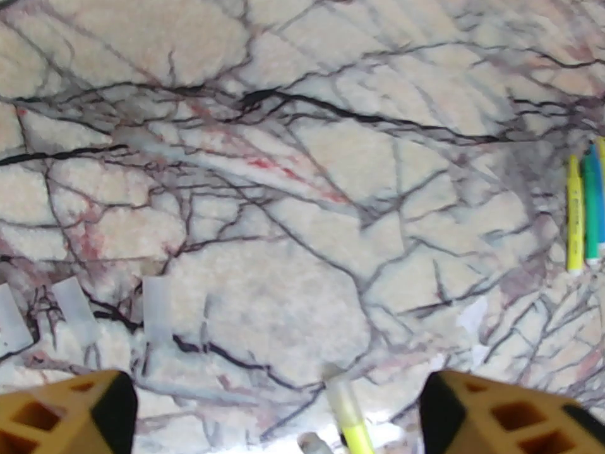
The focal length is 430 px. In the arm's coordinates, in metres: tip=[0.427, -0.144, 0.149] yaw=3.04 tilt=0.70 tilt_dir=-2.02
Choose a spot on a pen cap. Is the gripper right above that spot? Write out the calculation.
Pen cap: pixel (338, 389)
Where the gripper would land: (187, 313)
Offset right in the picture ≈ 0.091 m
Offset up in the picture ≈ -0.053 m
Picture right, in the arm's axes = (cos(yaw), sin(yaw)) = (cos(3.04), sin(3.04)) = (-0.995, 0.101)
Picture up, in the arm's axes = (-sin(yaw), cos(yaw)) = (-0.101, -0.995)
Move = offset right × picture right + offset up × picture up = 0.091 × (-0.995, 0.101) + (-0.053) × (-0.101, -0.995) = (-0.085, 0.062) m
Target = tip + move = (0.427, -0.144) + (-0.085, 0.062) = (0.342, -0.082) m
Length of the move = √((-0.085)² + 0.062²) = 0.105 m
Lined up (within 0.02 m)? 0.105 ≥ 0.02, so no
